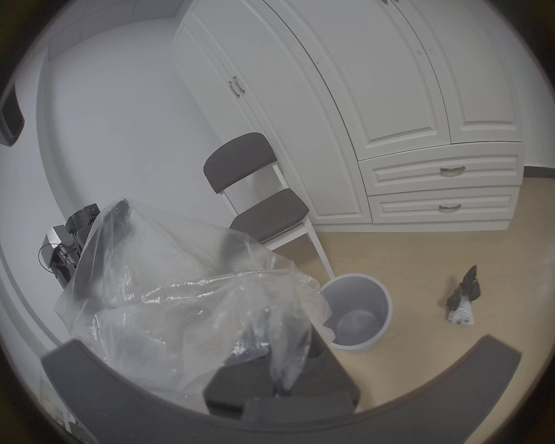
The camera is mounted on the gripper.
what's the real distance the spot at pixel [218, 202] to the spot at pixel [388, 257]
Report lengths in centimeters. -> Around 114.7 cm.
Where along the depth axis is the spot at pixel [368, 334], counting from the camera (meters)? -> Around 0.417 m.
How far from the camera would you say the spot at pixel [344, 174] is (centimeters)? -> Around 66.9 cm.
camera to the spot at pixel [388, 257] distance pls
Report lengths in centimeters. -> Around 62.6 cm.
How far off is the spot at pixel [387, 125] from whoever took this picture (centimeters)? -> Around 42.3 cm.
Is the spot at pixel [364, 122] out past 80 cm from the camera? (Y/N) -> N.
